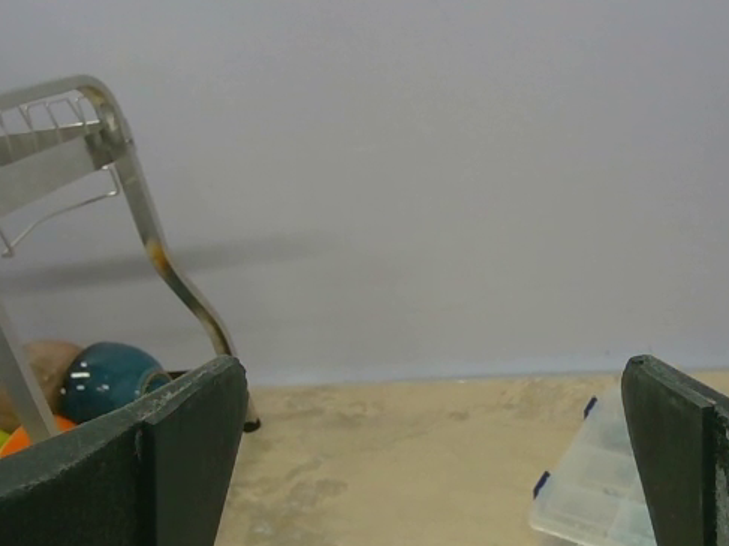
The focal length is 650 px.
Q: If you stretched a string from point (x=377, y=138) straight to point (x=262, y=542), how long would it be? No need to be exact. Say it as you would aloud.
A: Forty-three centimetres.
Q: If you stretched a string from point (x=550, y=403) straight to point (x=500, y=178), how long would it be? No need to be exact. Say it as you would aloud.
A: Twenty-five centimetres.
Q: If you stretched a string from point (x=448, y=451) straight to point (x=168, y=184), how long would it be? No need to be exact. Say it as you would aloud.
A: Forty-six centimetres.
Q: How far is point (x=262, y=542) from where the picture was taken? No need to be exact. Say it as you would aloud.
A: Sixty-one centimetres.
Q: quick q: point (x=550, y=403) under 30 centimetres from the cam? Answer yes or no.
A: No.
